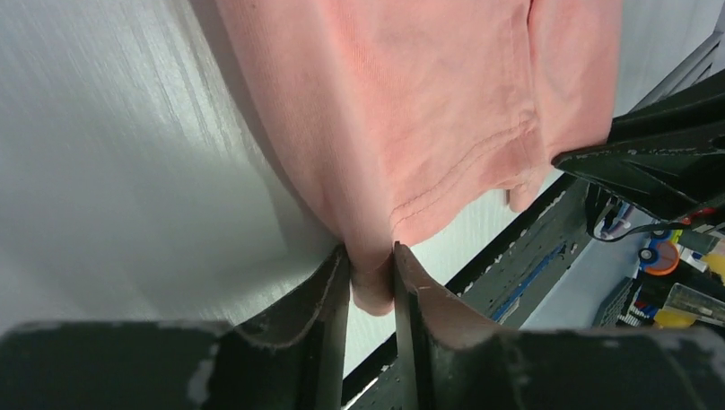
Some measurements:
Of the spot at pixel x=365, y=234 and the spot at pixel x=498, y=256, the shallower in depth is the spot at pixel x=365, y=234.
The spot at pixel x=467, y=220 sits 8.3 inches from the camera.
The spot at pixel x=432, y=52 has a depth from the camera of 5.6 inches.
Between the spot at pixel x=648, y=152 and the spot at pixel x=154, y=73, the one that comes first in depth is the spot at pixel x=154, y=73.
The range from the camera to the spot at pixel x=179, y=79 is 3.6 inches.
